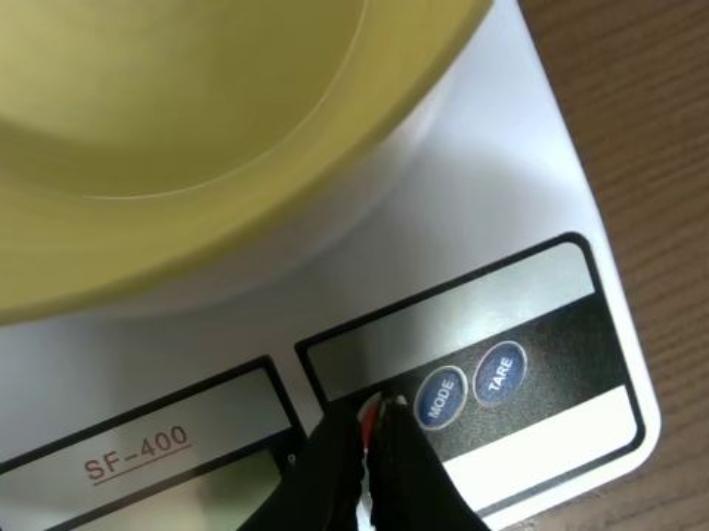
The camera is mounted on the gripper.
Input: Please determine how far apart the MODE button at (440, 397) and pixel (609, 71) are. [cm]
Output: 9.6 centimeters
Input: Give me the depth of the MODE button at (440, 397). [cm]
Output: 10.5 centimeters
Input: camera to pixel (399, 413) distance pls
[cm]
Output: 8.8 centimeters
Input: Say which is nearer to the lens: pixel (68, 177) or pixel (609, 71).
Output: pixel (68, 177)
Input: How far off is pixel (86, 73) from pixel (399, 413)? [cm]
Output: 9.2 centimeters
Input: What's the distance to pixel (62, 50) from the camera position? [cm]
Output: 9.7 centimeters
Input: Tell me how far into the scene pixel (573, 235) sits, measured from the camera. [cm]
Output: 10.3 centimeters
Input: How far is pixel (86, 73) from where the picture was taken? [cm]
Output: 9.9 centimeters
